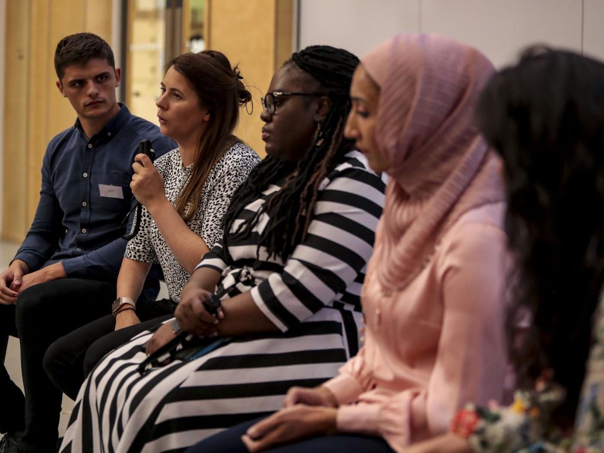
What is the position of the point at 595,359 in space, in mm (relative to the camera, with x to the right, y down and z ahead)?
(345, 157, 1015)

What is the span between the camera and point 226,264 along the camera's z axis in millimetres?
2421

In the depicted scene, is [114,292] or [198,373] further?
[114,292]

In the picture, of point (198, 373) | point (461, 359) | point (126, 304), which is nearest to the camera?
point (461, 359)

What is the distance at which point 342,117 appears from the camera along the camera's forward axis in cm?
222

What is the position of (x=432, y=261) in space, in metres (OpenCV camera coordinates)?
(0.23, 0.06, 1.50)

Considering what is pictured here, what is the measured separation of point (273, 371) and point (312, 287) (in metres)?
0.23

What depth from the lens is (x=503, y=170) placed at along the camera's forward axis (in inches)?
45.4

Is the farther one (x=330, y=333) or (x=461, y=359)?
(x=330, y=333)

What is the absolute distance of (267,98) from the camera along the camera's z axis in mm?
2299

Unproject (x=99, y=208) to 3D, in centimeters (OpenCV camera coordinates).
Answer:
(-76, -7, 326)

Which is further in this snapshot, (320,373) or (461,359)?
(320,373)

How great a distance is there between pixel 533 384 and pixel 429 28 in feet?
13.4

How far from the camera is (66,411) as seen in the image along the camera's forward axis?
3623 millimetres

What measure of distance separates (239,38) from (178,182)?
4.10 metres

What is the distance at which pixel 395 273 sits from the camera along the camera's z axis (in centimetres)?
158

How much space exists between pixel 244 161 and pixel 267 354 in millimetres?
867

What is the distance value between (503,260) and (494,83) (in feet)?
1.20

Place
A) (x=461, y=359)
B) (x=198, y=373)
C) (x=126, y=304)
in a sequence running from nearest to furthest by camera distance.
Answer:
(x=461, y=359), (x=198, y=373), (x=126, y=304)

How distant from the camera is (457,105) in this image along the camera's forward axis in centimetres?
156

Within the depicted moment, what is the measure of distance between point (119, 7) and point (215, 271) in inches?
303

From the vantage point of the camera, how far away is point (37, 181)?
33.2 feet

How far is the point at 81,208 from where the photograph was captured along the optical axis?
3.31m
